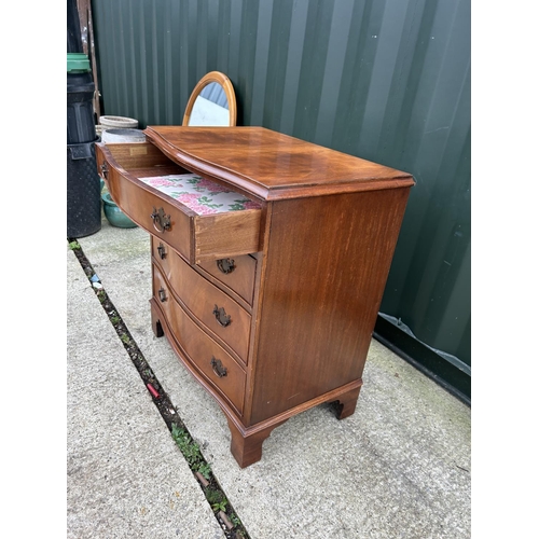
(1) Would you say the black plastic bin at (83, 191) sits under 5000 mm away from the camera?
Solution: Yes.
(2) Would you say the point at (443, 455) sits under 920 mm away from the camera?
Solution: No.
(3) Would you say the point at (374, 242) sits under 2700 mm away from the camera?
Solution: Yes.
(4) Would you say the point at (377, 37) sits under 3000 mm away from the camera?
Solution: Yes.
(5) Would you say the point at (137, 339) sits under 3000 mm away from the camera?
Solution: Yes.
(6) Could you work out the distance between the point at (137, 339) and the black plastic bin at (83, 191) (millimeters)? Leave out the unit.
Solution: 903
